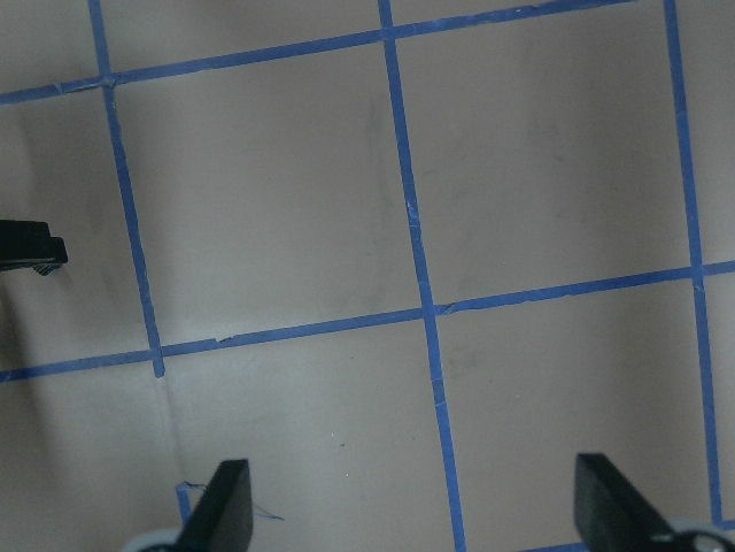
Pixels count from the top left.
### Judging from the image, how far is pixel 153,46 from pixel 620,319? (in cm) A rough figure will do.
Roughly 46 cm.

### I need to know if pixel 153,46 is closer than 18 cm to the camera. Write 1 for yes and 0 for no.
0

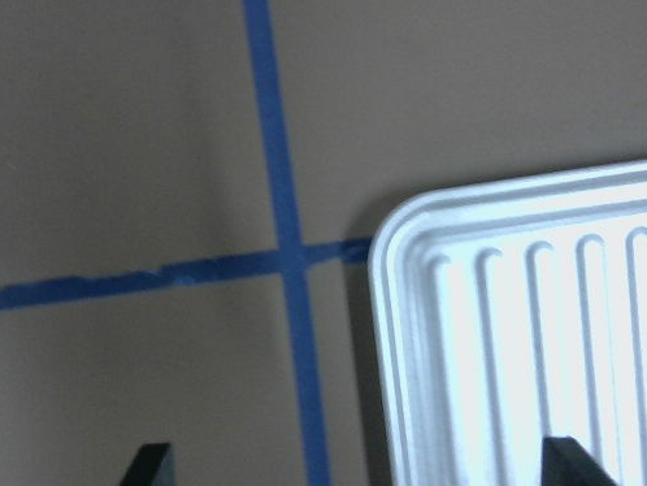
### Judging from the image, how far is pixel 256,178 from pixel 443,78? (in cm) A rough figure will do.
Roughly 8 cm.

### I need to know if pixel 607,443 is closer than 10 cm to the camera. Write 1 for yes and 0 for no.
0

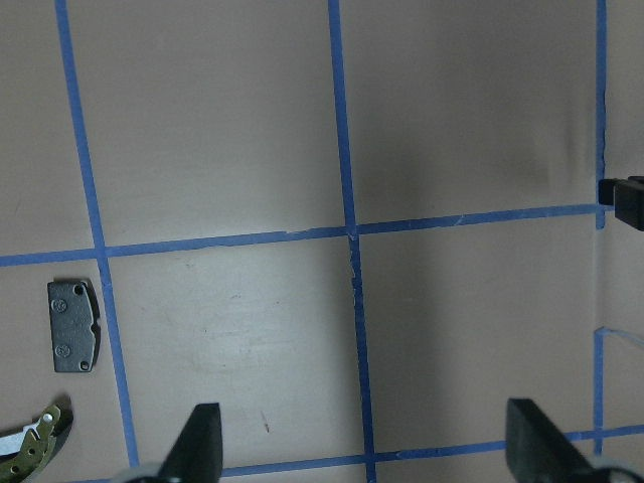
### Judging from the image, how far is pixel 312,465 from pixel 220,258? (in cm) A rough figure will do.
Roughly 24 cm.

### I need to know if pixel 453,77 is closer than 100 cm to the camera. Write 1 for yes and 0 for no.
1

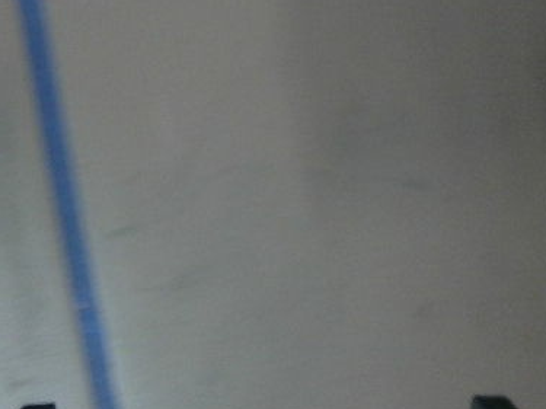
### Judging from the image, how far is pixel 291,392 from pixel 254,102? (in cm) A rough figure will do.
Roughly 11 cm.

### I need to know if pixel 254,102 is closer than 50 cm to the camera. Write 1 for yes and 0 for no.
1

